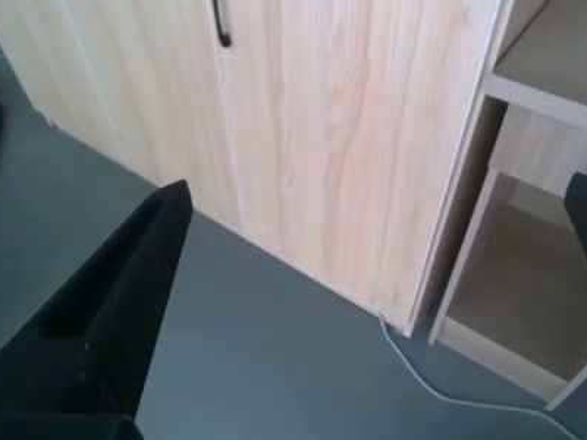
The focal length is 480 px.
> Does pixel (x=178, y=156) appear closer to the camera than pixel (x=404, y=112) in this picture?
no
> Along the viewing direction, how far away is pixel (x=449, y=223)? Reply in plain English.
It's roughly 0.726 m from the lens.
> Along the viewing direction, how far away is pixel (x=435, y=113)? Reply in plain English.
It's roughly 0.588 m from the lens.
> Find the real distance, not the image one, between pixel (x=533, y=292) and pixel (x=270, y=233). Reply in plain English.
It comes to 0.539 m.
> Less than 0.3 m from the camera: is that where pixel (x=473, y=19) is?
no
